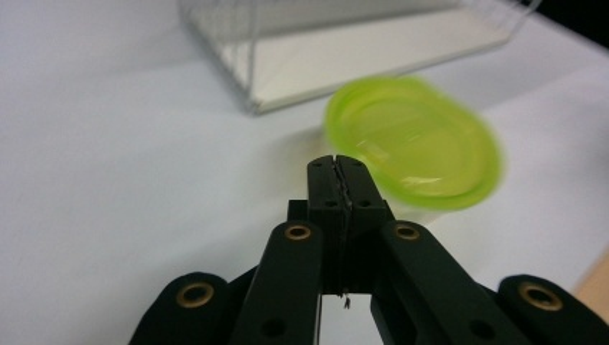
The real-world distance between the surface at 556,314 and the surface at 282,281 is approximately 4.8 centimetres.
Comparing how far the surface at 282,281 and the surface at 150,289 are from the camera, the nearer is the surface at 282,281.
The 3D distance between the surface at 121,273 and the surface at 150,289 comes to 1.8 centimetres.
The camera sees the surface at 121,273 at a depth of 16.3 centimetres.
